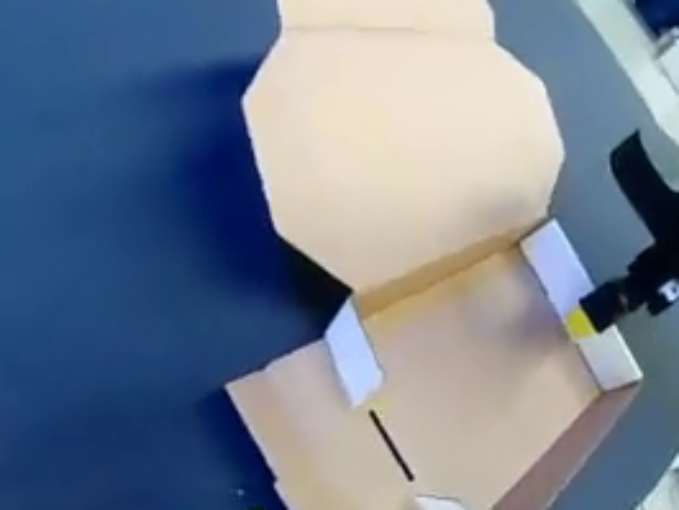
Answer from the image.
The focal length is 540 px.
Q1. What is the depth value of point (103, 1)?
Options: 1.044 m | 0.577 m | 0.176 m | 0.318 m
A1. 0.318 m

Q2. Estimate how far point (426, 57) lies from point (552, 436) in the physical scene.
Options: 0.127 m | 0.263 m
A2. 0.263 m

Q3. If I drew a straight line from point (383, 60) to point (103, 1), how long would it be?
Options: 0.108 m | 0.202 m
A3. 0.202 m

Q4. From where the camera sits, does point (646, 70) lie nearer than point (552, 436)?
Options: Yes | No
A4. No

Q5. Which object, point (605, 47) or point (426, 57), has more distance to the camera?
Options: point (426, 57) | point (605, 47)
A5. point (605, 47)

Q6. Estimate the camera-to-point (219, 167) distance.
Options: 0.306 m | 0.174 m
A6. 0.306 m

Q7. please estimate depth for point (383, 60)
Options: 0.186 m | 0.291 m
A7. 0.291 m

